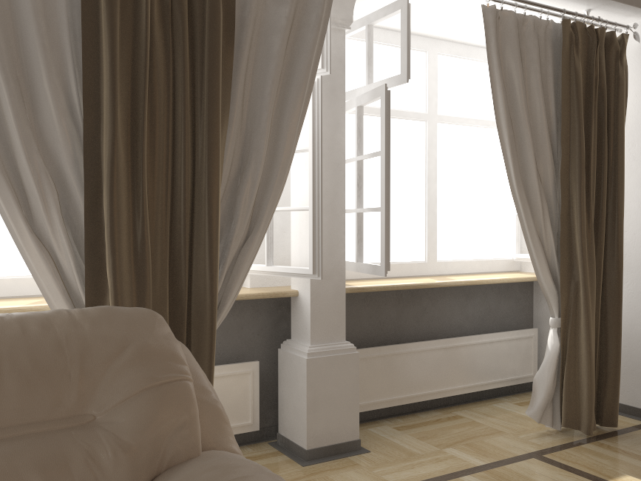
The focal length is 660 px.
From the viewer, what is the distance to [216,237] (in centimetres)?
241

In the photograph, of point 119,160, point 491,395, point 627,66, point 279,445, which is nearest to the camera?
point 119,160

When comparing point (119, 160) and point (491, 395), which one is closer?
point (119, 160)

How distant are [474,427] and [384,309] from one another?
820 millimetres

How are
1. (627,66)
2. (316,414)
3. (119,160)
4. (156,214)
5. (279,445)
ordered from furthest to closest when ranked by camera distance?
(627,66)
(279,445)
(316,414)
(156,214)
(119,160)

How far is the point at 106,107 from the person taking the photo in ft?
7.24

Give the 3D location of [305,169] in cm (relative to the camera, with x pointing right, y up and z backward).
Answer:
(-7, 34, -317)

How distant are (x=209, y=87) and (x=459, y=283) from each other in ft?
6.58

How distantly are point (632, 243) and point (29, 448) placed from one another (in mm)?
3431

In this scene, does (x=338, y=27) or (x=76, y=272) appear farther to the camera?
(x=338, y=27)

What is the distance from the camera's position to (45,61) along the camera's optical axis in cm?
220

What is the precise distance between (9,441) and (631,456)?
9.28ft

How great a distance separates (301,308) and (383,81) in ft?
3.98

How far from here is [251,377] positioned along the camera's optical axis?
10.7ft

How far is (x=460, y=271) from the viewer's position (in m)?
4.26

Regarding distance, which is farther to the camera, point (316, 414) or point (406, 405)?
point (406, 405)

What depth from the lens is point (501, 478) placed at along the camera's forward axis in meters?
2.89

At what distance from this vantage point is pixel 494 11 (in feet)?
10.5

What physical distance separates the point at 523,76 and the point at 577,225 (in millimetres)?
821

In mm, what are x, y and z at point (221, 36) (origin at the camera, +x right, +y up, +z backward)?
(-364, 748, -2423)

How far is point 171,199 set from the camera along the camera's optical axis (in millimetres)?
2415

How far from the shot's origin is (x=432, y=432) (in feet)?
11.6

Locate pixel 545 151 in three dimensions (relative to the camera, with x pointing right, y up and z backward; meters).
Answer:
(1.18, 0.47, -3.42)
